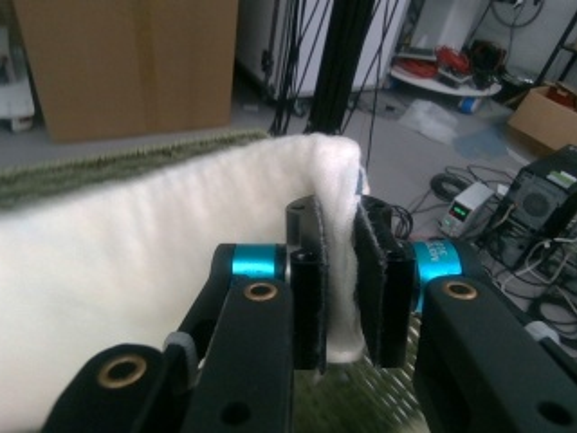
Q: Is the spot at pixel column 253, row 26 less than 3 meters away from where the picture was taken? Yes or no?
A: yes
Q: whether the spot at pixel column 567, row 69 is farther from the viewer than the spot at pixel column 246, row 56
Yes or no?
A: yes
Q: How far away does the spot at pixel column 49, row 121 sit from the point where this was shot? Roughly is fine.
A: 1.5 meters
